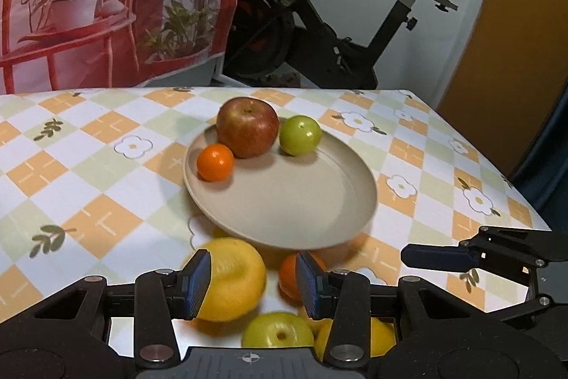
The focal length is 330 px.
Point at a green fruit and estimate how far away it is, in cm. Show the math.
Location: (301, 136)
Edge pixels: (293, 156), (306, 116)
Size in the image = sqrt((306 - 293)^2 + (156 - 116)^2) = 42 px
True size ≈ 4.8 cm
Distance from the camera = focal length * true size / size in the image = 330 * 4.8 / 42 = 37.7 cm
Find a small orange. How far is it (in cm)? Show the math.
Location: (215, 162)
Edge pixels: (215, 143), (215, 182)
Size in the image = 182 - 143 = 39 px
True size ≈ 3.7 cm
Distance from the camera = focal length * true size / size in the image = 330 * 3.7 / 39 = 31.3 cm
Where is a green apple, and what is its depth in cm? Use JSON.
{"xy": [278, 331], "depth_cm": 18.2}
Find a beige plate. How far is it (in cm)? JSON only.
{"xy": [301, 210], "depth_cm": 31.5}
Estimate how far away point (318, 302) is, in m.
0.10
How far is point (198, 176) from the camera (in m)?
0.31
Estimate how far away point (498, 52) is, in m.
0.63
